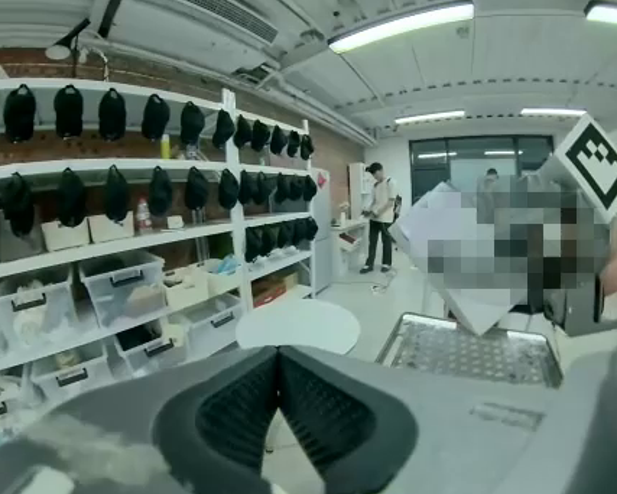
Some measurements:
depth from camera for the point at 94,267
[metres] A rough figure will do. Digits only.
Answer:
0.91
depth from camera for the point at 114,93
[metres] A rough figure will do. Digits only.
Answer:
0.66
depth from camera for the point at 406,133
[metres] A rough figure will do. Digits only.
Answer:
4.60
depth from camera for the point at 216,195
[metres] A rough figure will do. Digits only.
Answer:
1.90
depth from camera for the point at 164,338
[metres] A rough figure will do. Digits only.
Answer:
1.00
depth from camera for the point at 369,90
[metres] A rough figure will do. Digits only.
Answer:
2.94
